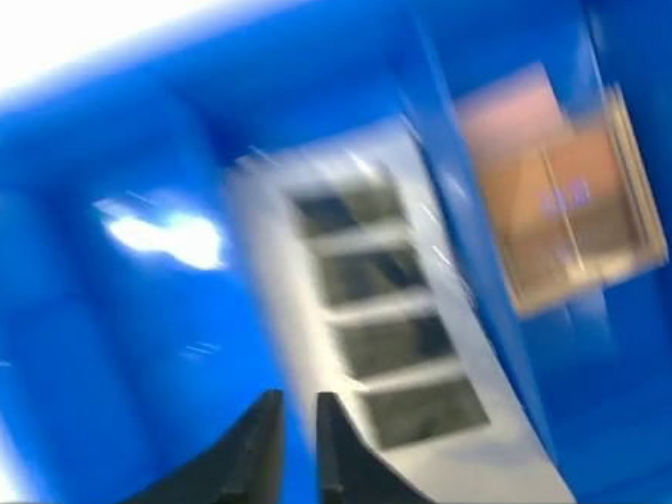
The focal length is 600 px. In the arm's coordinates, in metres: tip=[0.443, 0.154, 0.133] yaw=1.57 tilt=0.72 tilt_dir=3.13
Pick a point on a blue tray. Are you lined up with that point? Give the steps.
Blue tray: at (660, 396)
Where the gripper would land, going straight down: (306, 345)
Gap right in the picture ≈ 0.155 m
Gap up in the picture ≈ -0.028 m
Picture right, in the arm's axes = (cos(yaw), sin(yaw)) = (cos(1.57), sin(1.57)) = (0.001, 1.000)
Picture up, in the arm's axes = (-sin(yaw), cos(yaw)) = (-1.000, 0.001)
Move = gap right × picture right + gap up × picture up = 0.155 × (0.001, 1.000) + (-0.028) × (-1.000, 0.001) = (0.028, 0.155) m
New position = tip + move = (0.443, 0.154) + (0.028, 0.155) = (0.471, 0.309) m
Distance to move = √(0.028² + 0.155²) = 0.158 m
Lined up (within 0.02 m)? 0.158 ≥ 0.02, so no
